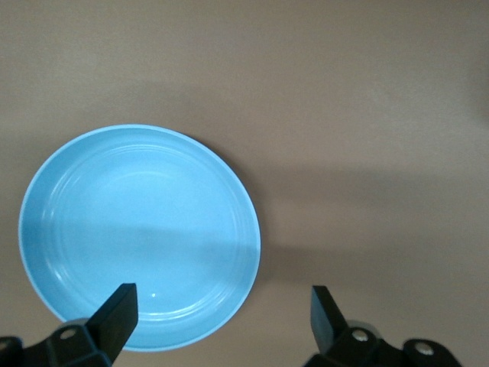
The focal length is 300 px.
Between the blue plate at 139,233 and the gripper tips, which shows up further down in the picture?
the gripper tips
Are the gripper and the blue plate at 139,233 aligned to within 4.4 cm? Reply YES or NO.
NO
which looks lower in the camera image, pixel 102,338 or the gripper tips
pixel 102,338
